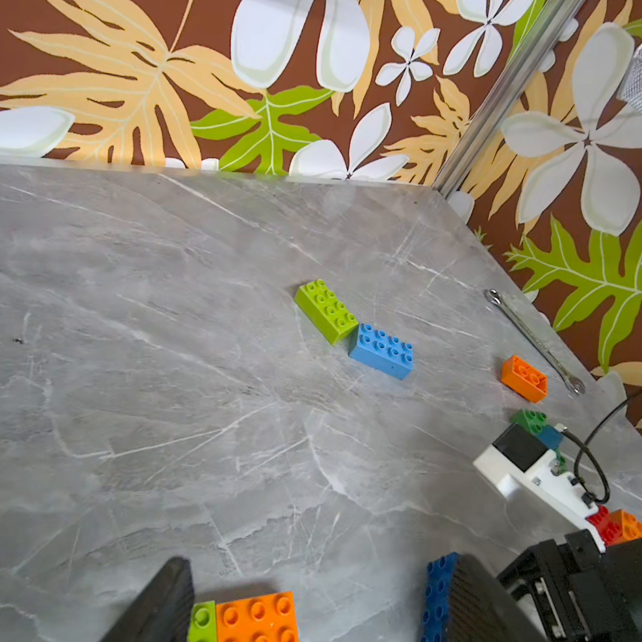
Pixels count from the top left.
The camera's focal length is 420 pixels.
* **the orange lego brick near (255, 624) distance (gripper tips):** 18.5 cm
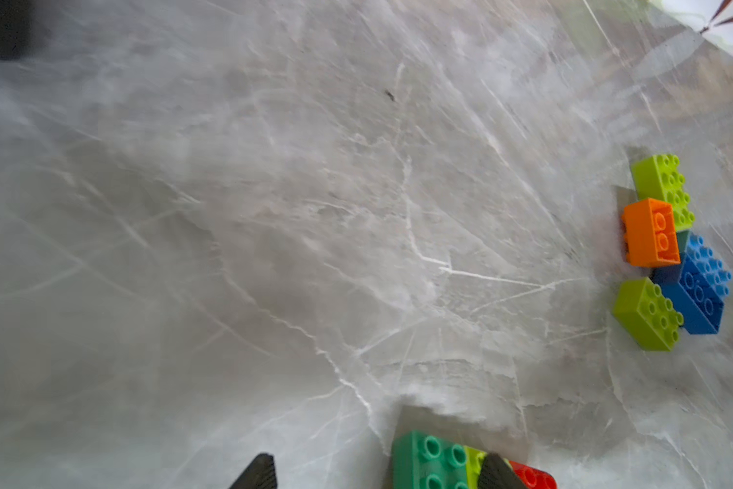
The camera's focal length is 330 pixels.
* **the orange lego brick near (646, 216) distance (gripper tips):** 29.4 cm
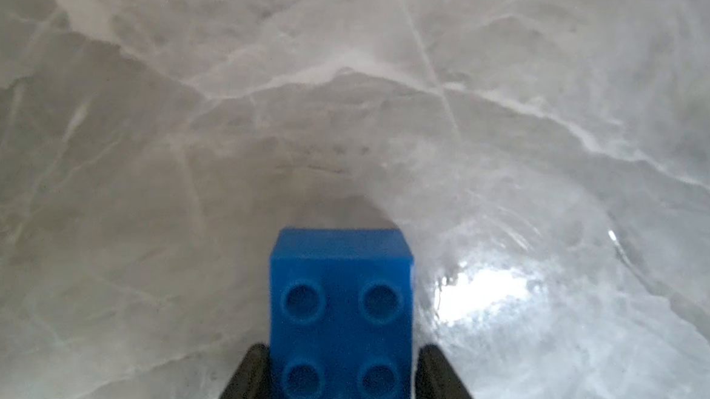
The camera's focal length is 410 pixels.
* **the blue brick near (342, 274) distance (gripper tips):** 2.7 cm
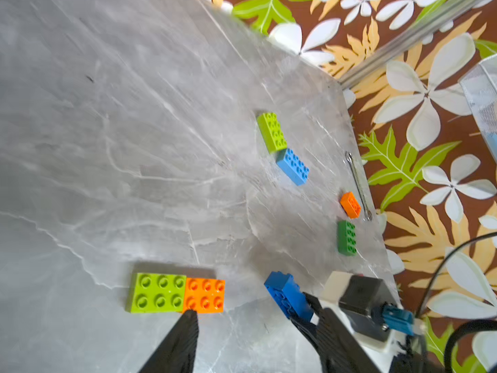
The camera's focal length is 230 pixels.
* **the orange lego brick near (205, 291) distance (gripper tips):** 17.0 cm
